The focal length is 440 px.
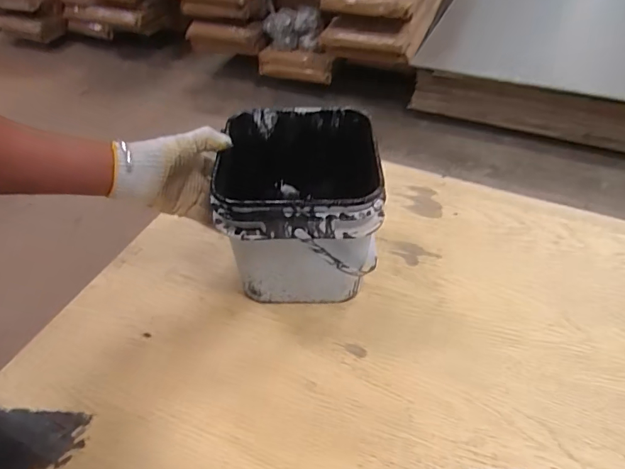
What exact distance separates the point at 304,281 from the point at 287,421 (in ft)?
0.576

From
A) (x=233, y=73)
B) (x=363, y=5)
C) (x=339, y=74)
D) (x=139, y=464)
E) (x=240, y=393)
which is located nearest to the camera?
(x=139, y=464)

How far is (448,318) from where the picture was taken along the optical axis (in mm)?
624

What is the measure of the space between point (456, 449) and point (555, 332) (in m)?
0.225

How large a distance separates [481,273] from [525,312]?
82 mm

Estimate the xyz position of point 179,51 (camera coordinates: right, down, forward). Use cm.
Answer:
(-76.5, -105.4, 255.6)

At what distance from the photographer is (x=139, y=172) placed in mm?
520

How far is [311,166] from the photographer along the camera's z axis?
0.681 m

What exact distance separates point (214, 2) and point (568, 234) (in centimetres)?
207.7

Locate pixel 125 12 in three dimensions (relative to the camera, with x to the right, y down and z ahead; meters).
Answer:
(-1.036, -1.231, 2.462)

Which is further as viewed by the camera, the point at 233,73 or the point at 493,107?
the point at 233,73

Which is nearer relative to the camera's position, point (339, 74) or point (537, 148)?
point (537, 148)

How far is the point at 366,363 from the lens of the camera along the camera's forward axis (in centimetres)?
57.5

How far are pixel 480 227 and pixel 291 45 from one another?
1864 mm

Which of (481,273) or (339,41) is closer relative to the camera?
(481,273)

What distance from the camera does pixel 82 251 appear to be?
154.8cm

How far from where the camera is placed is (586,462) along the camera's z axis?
485mm

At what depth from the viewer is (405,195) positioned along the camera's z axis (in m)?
0.801

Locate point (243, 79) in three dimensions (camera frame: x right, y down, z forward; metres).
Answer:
(-0.395, -0.880, 2.524)

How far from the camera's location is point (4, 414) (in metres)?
0.531

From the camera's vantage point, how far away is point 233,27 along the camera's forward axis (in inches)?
88.74

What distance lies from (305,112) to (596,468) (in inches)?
21.59

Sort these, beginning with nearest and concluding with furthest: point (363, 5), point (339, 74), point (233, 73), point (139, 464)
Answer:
point (139, 464) → point (363, 5) → point (339, 74) → point (233, 73)
